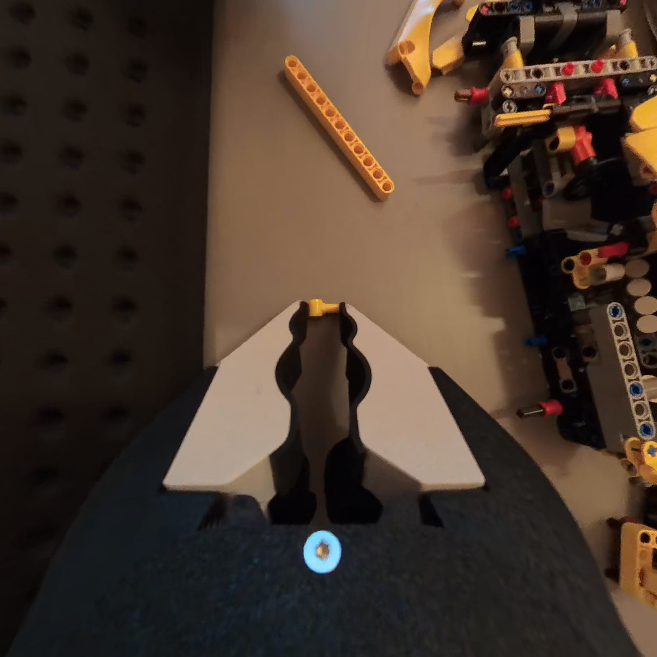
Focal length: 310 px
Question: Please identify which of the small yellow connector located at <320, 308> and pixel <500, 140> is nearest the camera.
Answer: The small yellow connector located at <320, 308>.

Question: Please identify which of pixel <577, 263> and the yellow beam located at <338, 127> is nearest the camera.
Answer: Pixel <577, 263>.

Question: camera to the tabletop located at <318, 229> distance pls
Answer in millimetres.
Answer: ~162 millimetres.

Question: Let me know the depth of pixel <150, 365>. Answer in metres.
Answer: ~0.126 metres.

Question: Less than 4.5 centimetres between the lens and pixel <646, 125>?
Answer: No.

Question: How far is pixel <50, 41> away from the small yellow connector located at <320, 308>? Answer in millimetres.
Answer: ~163 millimetres.

